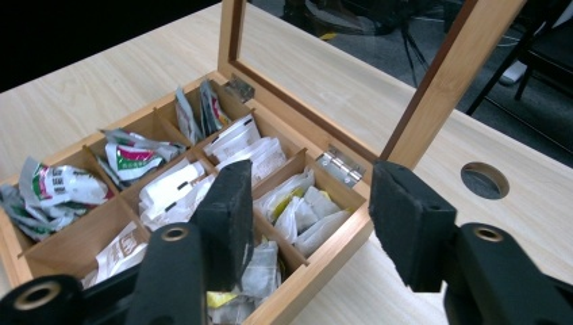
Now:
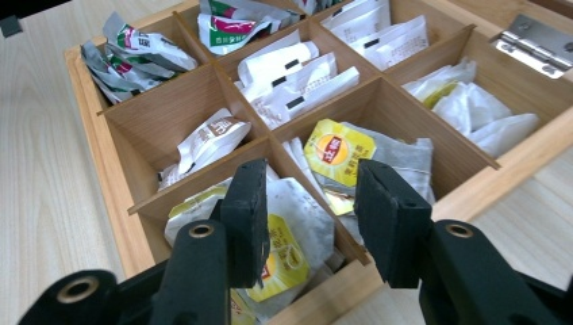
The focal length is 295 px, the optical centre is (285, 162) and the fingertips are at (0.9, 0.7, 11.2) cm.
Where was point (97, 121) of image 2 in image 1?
[19, 263]
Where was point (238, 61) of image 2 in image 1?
[139, 189]
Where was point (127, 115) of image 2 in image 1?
[46, 250]
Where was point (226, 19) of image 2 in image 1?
[129, 148]
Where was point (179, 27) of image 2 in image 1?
[89, 157]
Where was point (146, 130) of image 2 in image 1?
[65, 254]
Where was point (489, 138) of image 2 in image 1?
[312, 237]
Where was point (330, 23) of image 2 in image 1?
[211, 147]
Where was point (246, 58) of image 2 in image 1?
[146, 186]
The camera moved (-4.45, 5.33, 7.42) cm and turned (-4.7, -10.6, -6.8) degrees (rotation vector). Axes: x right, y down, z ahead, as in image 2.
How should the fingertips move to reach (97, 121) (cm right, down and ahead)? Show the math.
Same point in image 1: (19, 263)
Lens distortion: small
Corrected for the turn = (19, 263) rotated by (4.7, 10.6, 6.8) degrees = (101, 201)
Disparity in y = 201 − 121 = 80 px
Pixels from centre = 201 − 162 = 39 px
Depth = (focal length × move down − pixels from centre × move ahead) / disparity = (295 × 5.33 − 39 × 7.42) / 80 = (1572.35 − 289.38) / 80 = 1282.97 / 80 = 16.0 cm
Right of the camera = (x − centre x) × depth / focal length = (97 − 285) × 16.0 / 295 = -10.2 cm
Down from the camera = (y − centre y) × depth / focal length = (121 − 162) × 16.0 / 295 = -2.2 cm
From the fingertips = (right, down, depth) − fingertips = (-10.2, -2.2, 16.0) − (0.9, 0.7, 11.2) = (-11.1, -2.9, 4.8) cm
Between the fingers? no
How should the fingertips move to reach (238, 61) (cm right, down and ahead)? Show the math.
Same point in image 1: (139, 189)
Lens distortion: small
Corrected for the turn = (139, 189) rotated by (4.7, 10.6, 6.8) degrees = (201, 151)
Disparity in y = 151 − 61 = 90 px
Pixels from centre = 151 − 162 = -11 px
Depth = (focal length × move down − pixels from centre × move ahead) / disparity = (295 × 5.33 − (-11) × 7.42) / 90 = (1572.35 − (-81.62)) / 90 = 1653.97 / 90 = 18.4 cm
Right of the camera = (x − centre x) × depth / focal length = (238 − 285) × 18.4 / 295 = -2.9 cm
Down from the camera = (y − centre y) × depth / focal length = (61 − 162) × 18.4 / 295 = -6.3 cm
From the fingertips = (right, down, depth) − fingertips = (-2.9, -6.3, 18.4) − (0.9, 0.7, 11.2) = (-3.8, -7.0, 7.2) cm
Between the fingers? no
